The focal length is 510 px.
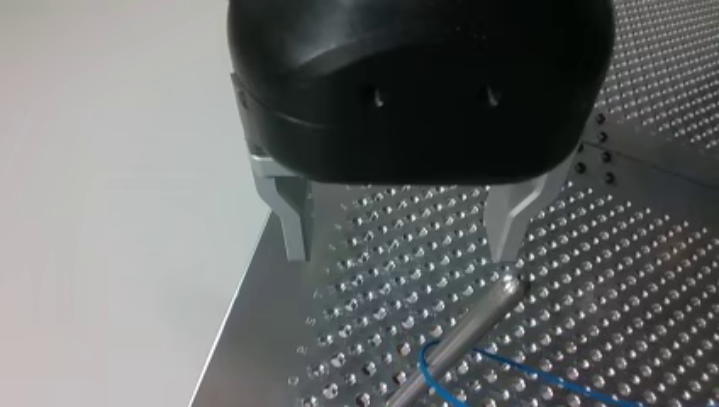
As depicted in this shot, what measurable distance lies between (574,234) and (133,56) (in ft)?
1.34

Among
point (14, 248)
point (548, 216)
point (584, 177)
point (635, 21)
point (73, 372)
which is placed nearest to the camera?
point (73, 372)

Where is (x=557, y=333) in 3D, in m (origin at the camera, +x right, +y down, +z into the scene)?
(0.139, 0.082, 0.375)

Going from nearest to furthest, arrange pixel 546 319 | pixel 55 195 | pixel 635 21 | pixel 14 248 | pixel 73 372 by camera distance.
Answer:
pixel 73 372 < pixel 14 248 < pixel 55 195 < pixel 546 319 < pixel 635 21

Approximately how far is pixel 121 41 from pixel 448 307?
1.180 feet

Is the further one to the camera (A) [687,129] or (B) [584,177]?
(A) [687,129]

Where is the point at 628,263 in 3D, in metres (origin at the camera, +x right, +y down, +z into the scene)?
(0.224, 0.038, 0.440)

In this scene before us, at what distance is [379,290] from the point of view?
356mm

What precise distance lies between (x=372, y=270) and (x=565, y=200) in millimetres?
206

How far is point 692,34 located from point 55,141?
2.705ft

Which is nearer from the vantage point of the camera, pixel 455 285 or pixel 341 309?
pixel 341 309

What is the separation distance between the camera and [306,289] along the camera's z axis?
0.34 m

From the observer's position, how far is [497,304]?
0.640 ft

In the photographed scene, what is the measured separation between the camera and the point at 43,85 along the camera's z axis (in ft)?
1.29

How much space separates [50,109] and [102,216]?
4.27 inches

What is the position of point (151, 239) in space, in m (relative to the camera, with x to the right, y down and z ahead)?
(-0.140, 0.013, 0.339)

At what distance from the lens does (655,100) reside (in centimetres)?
60.8

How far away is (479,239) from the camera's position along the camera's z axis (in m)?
0.41

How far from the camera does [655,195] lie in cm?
50.1

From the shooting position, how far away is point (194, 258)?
33.8 cm

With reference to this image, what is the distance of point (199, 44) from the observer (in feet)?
1.58

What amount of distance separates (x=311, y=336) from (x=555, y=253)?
217mm
